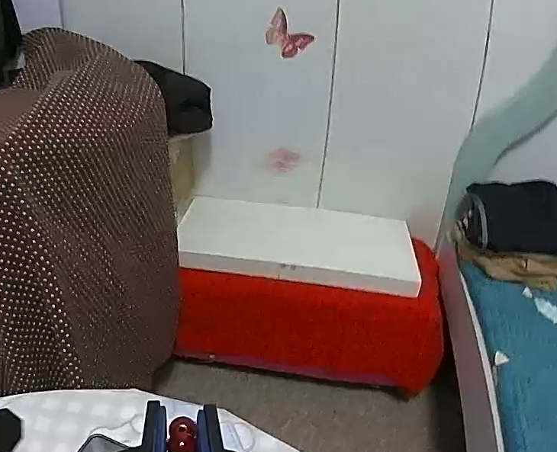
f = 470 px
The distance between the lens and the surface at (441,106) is 119.6 cm.
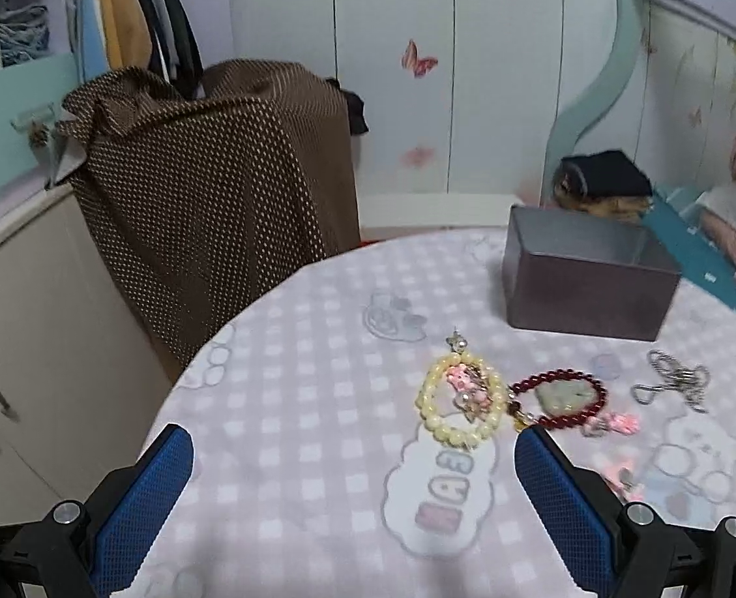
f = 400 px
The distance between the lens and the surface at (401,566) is 16.0 cm.
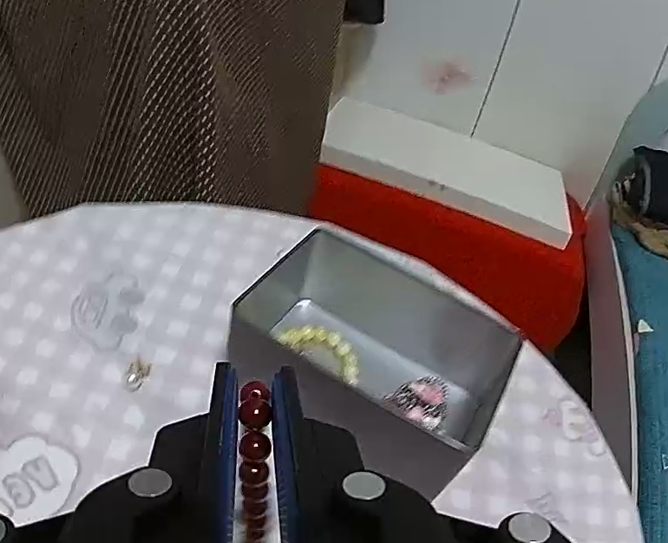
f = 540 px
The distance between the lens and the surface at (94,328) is 31.8 cm.
